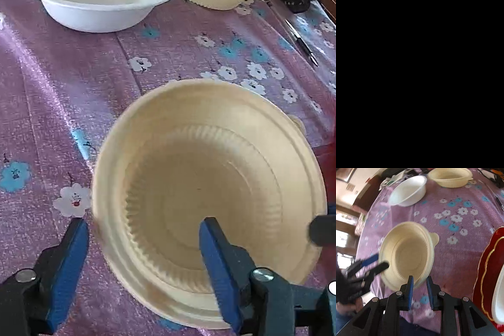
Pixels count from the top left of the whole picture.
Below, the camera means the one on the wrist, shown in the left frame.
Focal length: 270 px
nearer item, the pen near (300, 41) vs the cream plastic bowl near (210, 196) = The cream plastic bowl
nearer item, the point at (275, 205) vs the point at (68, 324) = The point at (68, 324)
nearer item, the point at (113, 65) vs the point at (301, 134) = The point at (301, 134)
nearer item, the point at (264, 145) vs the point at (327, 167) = The point at (264, 145)
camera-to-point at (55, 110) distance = 0.181 m
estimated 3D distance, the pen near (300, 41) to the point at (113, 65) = 0.279 m
